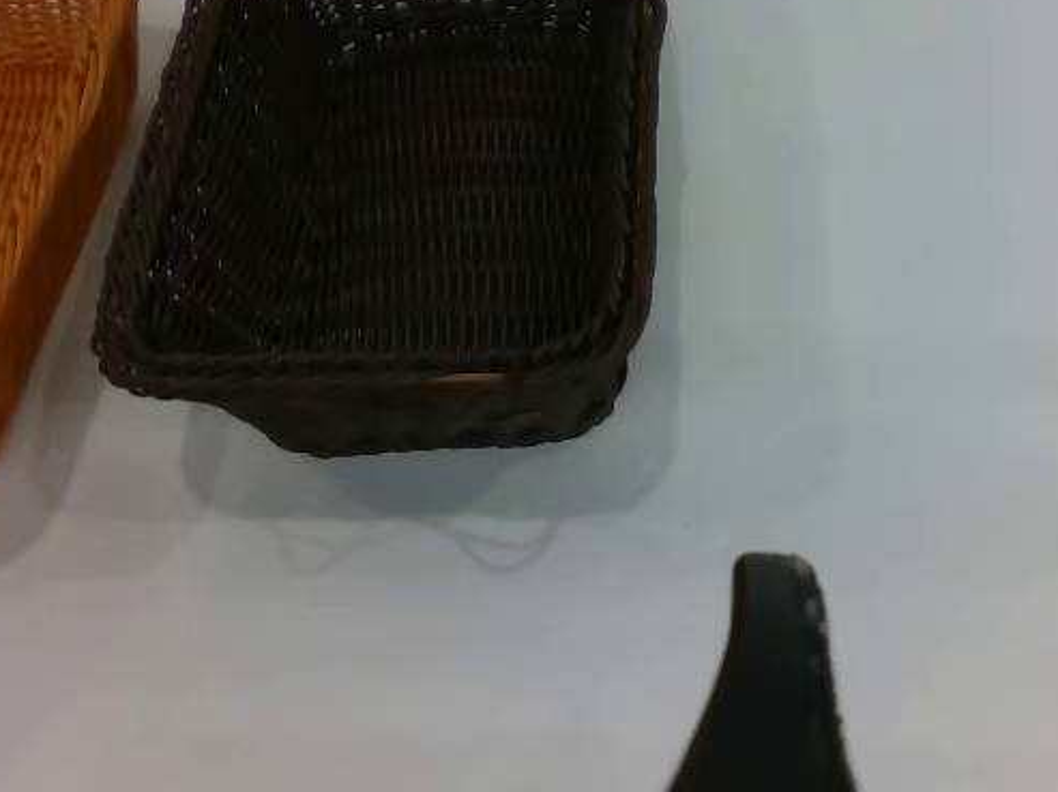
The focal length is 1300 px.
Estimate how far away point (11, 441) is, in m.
0.53
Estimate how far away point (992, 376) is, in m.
0.53
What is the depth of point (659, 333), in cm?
54.8
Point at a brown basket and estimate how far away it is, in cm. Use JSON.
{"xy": [385, 243], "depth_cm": 57.4}
